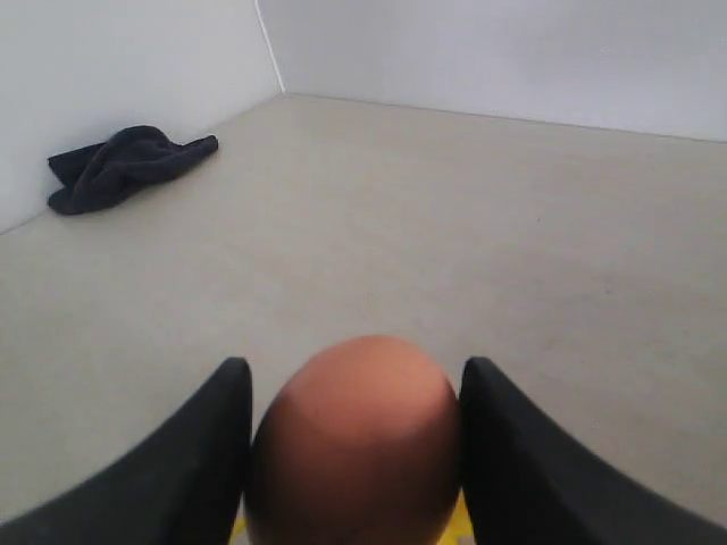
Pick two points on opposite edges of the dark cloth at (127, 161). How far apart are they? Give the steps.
Physical size ≈ 7.9 cm
Endpoints: (117, 132), (139, 191)
Apparent size = sqrt((139 - 117)^2 + (191 - 132)^2) = 63 px
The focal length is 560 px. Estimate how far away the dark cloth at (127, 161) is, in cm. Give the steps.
Depth = focal length * physical size / apparent size = 560 * 7.9 / 63 = 70.2 cm
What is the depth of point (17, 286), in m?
0.575
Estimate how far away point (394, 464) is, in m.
0.102
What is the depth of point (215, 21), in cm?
79.0
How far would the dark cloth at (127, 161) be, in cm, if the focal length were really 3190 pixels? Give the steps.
Depth = focal length * physical size / apparent size = 3190 * 7.9 / 63 = 400.0 cm
